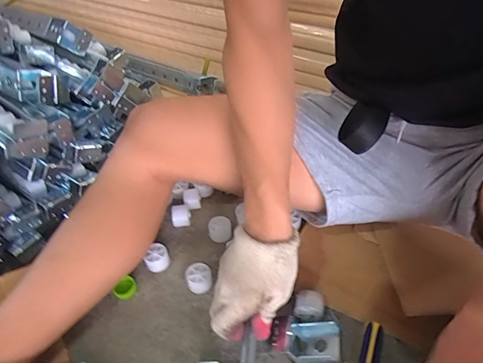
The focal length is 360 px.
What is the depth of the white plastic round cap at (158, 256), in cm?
53.8
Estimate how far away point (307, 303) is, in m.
0.456
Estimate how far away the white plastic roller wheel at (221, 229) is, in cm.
56.9
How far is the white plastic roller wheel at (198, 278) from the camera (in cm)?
51.1
